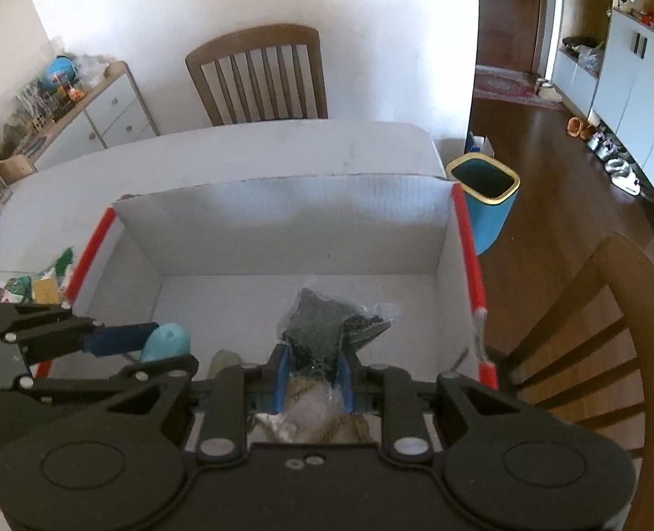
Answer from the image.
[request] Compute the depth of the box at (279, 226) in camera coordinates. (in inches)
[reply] 10.0
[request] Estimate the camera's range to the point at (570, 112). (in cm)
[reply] 177.9
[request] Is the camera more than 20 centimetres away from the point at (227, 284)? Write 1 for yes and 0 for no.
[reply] 1
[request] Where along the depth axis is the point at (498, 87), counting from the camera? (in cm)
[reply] 195.9
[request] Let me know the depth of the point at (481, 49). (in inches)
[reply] 80.1
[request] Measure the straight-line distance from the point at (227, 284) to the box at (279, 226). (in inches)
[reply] 3.6
